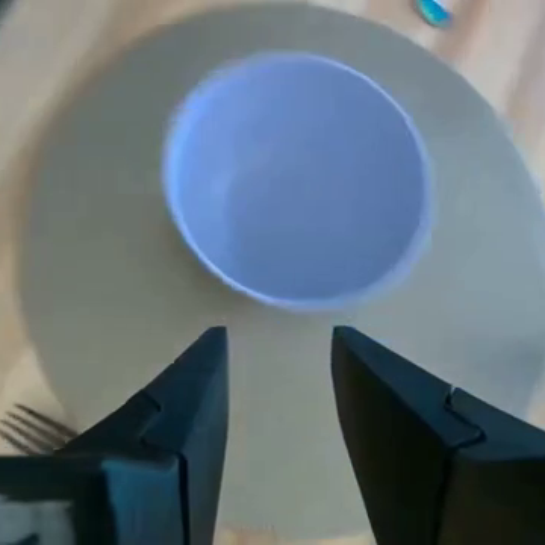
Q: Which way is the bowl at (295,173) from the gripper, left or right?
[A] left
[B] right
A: B
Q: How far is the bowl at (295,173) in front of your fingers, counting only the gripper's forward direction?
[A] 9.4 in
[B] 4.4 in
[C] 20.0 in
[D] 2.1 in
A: A
